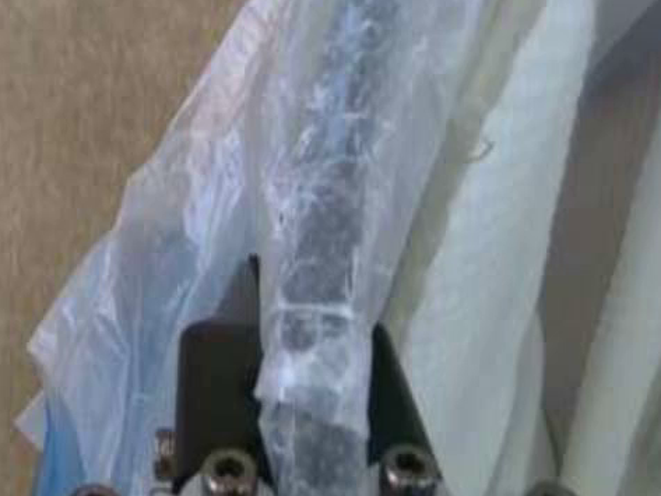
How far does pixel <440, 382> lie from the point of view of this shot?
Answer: 14.7 cm
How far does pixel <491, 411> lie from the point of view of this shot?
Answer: 15.8 cm
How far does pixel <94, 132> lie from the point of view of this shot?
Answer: 46.2 cm
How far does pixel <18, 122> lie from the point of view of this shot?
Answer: 45.1 cm
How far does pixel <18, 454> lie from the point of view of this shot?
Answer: 37.1 cm
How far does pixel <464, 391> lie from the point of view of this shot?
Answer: 15.2 cm
